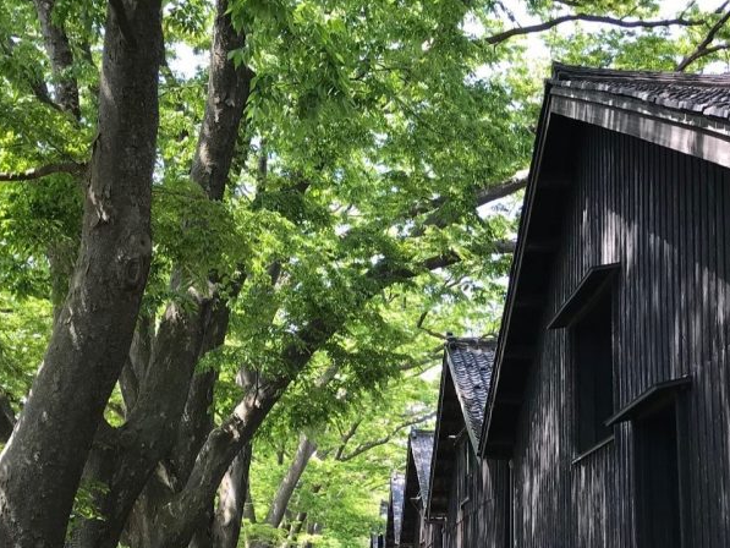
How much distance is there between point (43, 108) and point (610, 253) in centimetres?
547

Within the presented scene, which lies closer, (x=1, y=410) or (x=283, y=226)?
(x=1, y=410)

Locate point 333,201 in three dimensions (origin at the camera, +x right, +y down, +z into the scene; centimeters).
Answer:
(-67, -152, 2219)

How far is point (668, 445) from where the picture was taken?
8.74m

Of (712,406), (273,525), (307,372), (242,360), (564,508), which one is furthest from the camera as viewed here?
(273,525)

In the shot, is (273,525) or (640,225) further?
(273,525)

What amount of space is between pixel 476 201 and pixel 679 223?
33.1ft

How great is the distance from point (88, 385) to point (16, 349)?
40.7 ft

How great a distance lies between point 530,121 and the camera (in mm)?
19550

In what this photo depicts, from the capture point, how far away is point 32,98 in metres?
10.3

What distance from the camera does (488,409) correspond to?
49.8ft

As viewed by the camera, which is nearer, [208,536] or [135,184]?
[135,184]

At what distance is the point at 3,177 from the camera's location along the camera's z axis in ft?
31.2

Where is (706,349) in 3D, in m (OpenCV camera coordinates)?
(2.33, 0.52, 7.26)

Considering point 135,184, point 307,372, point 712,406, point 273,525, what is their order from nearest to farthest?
point 712,406 → point 135,184 → point 307,372 → point 273,525

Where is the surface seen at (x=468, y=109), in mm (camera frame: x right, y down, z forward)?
(1589, -2515, 16323)

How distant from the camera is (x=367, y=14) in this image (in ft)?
46.8

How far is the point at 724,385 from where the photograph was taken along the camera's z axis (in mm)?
6892

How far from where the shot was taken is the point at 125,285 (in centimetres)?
868

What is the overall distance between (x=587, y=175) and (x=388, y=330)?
7.60 metres

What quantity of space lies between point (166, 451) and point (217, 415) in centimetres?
1161

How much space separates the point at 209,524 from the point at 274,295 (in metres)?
6.96

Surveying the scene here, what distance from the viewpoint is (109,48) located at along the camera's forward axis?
9040mm
